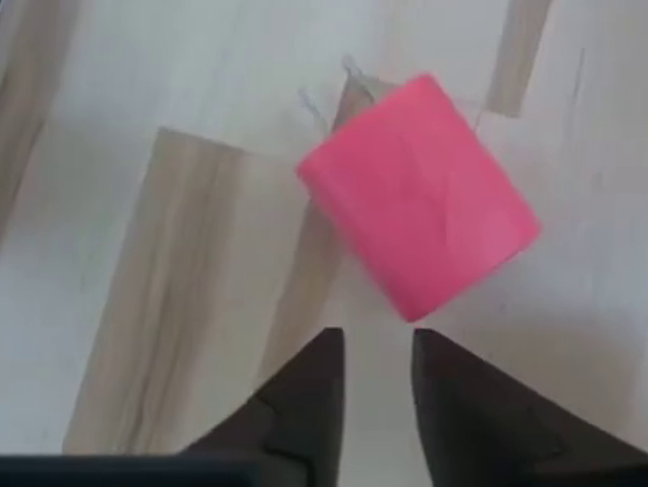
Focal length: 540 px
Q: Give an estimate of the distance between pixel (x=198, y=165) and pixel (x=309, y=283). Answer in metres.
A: Close to 0.042 metres.
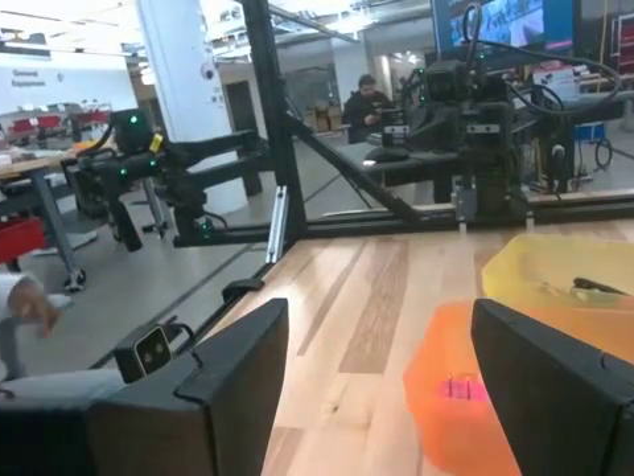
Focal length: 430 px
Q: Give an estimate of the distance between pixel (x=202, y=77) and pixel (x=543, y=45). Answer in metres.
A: Close to 3.139 metres.
